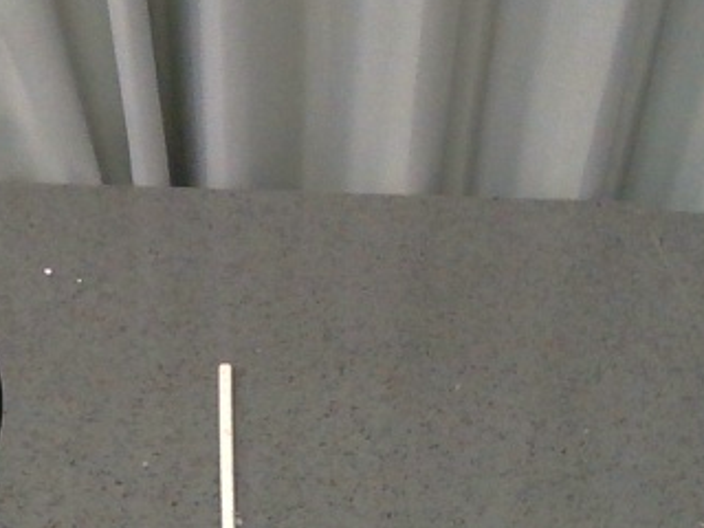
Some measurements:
Query: the move, not forward, that aims the claw at the chopstick seen at 227,524 (cm)? Use signs: + is right and down.
Result: [-2.9, 27.9]
Query: By how much should the gripper move forward to bring its tips level with the chopstick seen at 227,524 (cm)?
Result: 19.7
